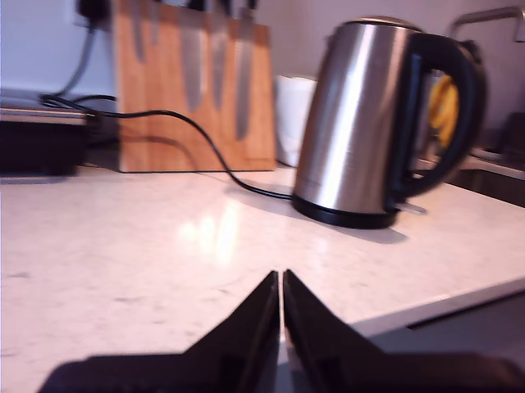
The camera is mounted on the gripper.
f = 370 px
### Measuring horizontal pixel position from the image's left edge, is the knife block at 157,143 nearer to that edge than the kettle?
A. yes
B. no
A. yes

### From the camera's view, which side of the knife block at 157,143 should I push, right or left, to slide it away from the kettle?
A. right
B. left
A. right

